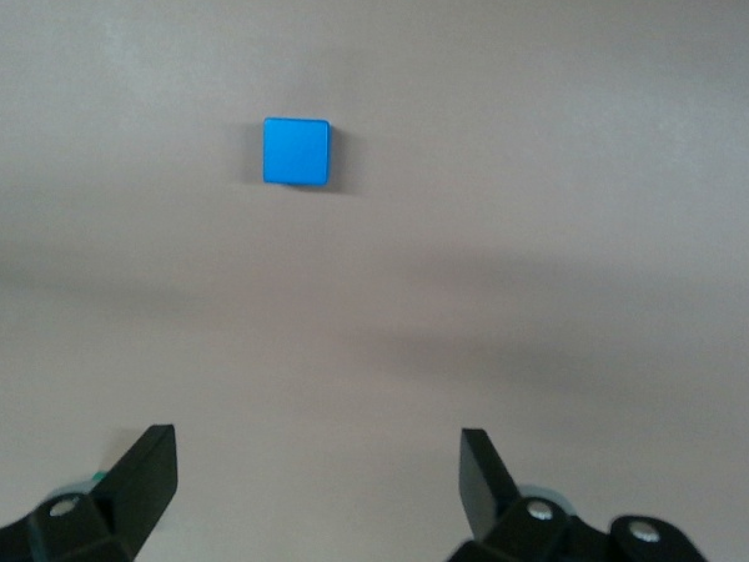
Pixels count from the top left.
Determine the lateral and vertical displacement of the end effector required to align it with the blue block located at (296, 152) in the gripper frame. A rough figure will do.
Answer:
0.03 m left, then 0.12 m up
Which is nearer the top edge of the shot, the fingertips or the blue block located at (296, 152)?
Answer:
the blue block located at (296, 152)
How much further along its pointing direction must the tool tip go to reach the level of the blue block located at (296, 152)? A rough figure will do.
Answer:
roughly 0.23 m
